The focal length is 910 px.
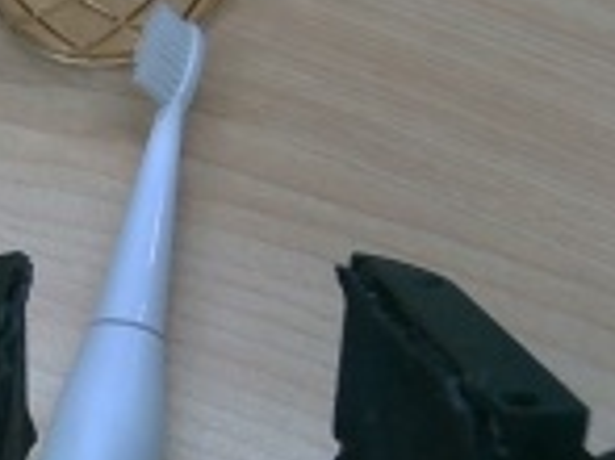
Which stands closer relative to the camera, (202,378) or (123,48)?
(202,378)

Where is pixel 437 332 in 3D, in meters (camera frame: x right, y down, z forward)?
(0.011, 0.009, 0.085)

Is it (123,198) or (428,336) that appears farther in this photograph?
(123,198)

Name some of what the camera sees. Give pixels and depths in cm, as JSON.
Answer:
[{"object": "white toothbrush", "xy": [123, 374], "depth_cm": 17.6}]

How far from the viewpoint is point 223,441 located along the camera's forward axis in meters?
0.191

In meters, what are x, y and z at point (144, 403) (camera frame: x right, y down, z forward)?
(-0.032, 0.034, 0.176)

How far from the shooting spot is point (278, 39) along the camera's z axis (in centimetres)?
23.9

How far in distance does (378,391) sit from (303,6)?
0.170 metres

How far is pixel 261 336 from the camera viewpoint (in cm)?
20.3

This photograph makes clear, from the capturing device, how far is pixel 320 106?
0.231m

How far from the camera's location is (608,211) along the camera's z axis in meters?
0.226

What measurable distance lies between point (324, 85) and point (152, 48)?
44 mm

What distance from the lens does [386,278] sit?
3.76 inches

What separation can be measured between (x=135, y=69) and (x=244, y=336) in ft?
0.235

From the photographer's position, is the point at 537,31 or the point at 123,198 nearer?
the point at 123,198

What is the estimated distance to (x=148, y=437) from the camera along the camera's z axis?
0.174 m

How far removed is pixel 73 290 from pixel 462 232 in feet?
0.294

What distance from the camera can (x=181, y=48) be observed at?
0.220m
